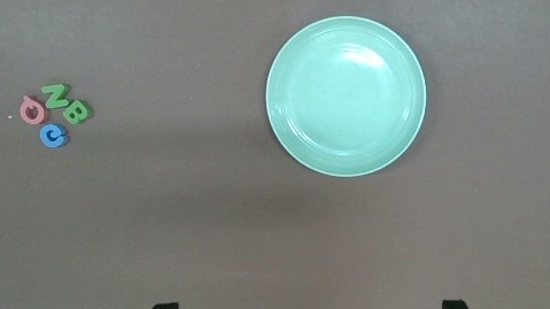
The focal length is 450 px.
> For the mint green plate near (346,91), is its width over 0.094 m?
yes
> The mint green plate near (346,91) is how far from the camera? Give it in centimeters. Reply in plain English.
The distance between the lens and the mint green plate near (346,91) is 56.9 cm.
